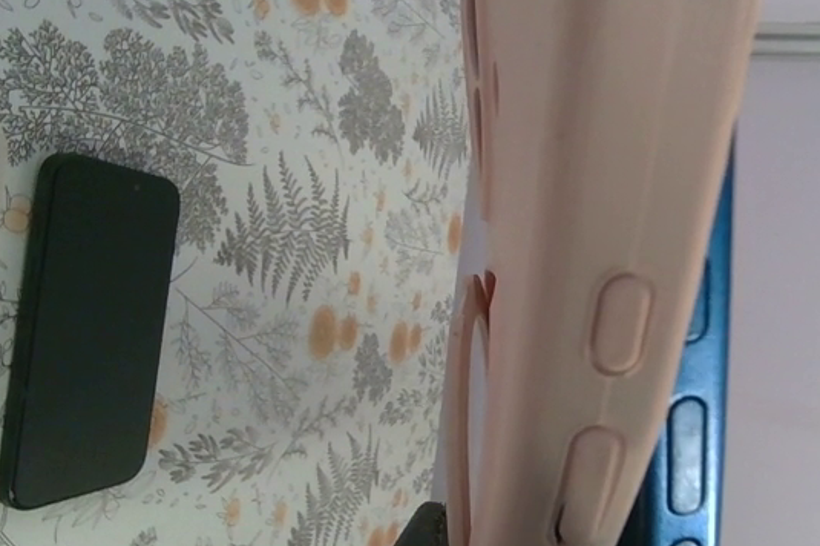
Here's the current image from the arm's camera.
What's the distance from my viewpoint to the pink case near (610, 14) (inches)? -> 1.6 inches
Check the length of the black phone near (106, 207). (in inches) -> 5.7 inches
Judging from the image, how far is the black phone near (106, 207) from the pink case near (610, 14) (inches)? -> 11.7 inches
Where along the depth axis is the black phone near (106, 207), counting from the camera (inches)? -> 11.2 inches
